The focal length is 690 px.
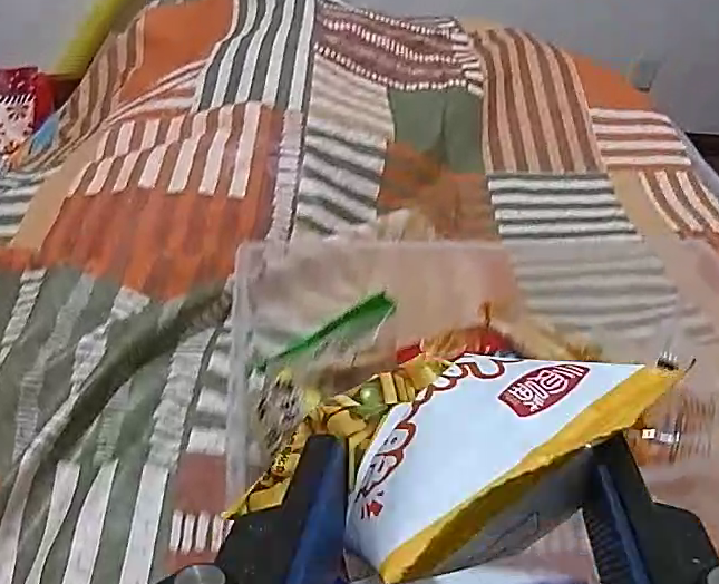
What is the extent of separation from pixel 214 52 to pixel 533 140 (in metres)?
0.337

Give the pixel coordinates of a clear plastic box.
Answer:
[357, 282]

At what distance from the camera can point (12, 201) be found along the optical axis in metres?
0.515

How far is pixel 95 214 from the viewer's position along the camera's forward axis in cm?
48.7

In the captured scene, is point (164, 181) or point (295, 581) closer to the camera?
point (295, 581)

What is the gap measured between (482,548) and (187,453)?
228mm

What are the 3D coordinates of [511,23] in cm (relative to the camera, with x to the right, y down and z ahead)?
(37.0, -68.4, 162.1)

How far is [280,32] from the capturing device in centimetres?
66.0

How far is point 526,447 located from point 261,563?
0.042 metres

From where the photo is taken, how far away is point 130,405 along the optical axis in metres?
0.317

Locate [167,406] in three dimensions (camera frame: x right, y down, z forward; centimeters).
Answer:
(-9.4, 5.4, 32.0)

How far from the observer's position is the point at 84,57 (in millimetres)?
1422

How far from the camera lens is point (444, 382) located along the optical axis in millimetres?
118

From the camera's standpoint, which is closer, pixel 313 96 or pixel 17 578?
pixel 17 578

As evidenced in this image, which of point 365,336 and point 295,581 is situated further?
point 365,336

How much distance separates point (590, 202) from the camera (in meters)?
0.609

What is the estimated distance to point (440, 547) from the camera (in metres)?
0.093

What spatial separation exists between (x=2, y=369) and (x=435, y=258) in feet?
0.739
